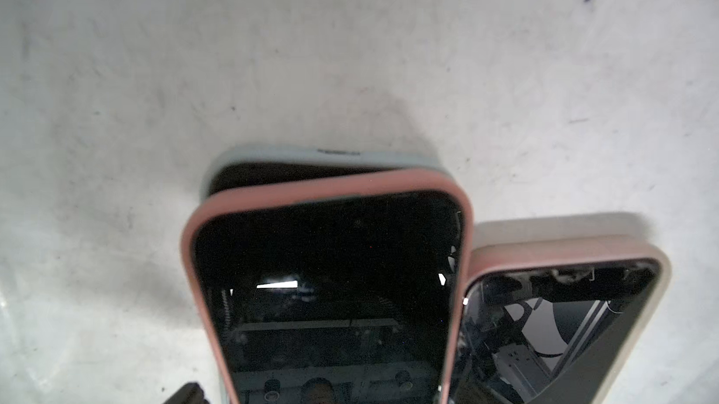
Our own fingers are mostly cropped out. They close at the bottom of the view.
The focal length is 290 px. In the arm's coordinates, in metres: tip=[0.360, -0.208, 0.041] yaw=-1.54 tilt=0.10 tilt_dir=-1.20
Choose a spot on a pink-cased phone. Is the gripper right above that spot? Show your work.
Pink-cased phone: pixel (299, 194)
Where the gripper would land: (322, 394)
Error right in the image ≈ -0.005 m
Error up in the image ≈ 0.066 m
Image right, in the arm's axes = (cos(yaw), sin(yaw)) = (cos(-1.54), sin(-1.54)) = (0.031, -1.000)
Image up, in the arm's axes = (-sin(yaw), cos(yaw)) = (1.000, 0.031)
Move = error right × image right + error up × image up = -0.005 × (0.031, -1.000) + 0.066 × (1.000, 0.031) = (0.066, 0.007) m
New position = tip + move = (0.360, -0.208) + (0.066, 0.007) = (0.426, -0.201) m
Distance to move = √(0.066² + 0.007²) = 0.066 m
Lined up (within 0.02 m)? 0.066 ≥ 0.02, so no
